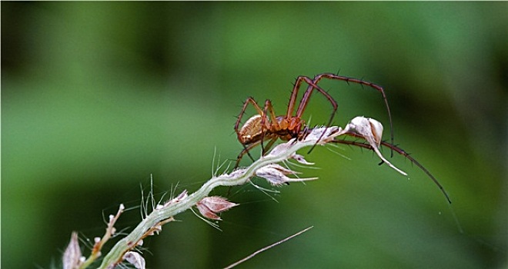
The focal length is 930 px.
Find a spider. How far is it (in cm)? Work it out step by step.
Location: (287, 121)
Opposite edges: (238, 136), (375, 84)
Size in pixels = √((375 − 238)² + (136 − 84)²) = 147 px
Physical size ≈ 1.4 cm
Depth = focal length × physical size / size in pixels = 930 × 1.4 / 147 = 8.9 cm
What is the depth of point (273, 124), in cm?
8.9
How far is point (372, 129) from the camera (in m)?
0.062
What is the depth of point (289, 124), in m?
0.088
